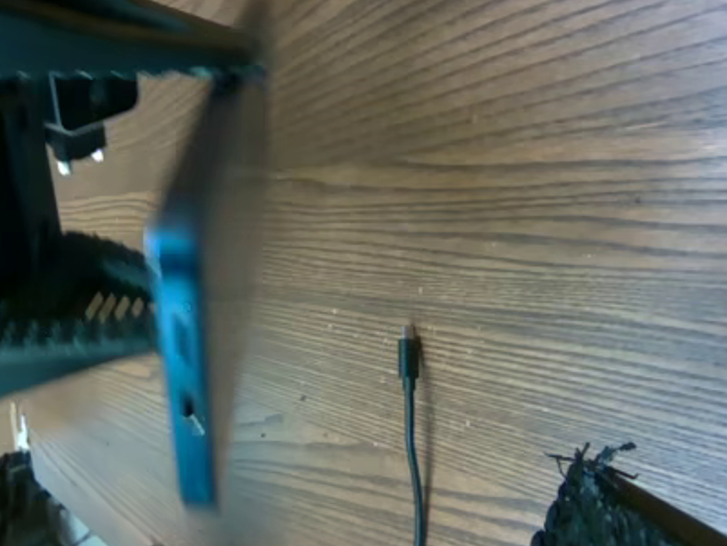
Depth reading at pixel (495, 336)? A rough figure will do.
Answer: 28cm
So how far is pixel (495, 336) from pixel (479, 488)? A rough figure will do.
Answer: 8cm
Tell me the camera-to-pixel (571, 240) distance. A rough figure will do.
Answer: 25cm
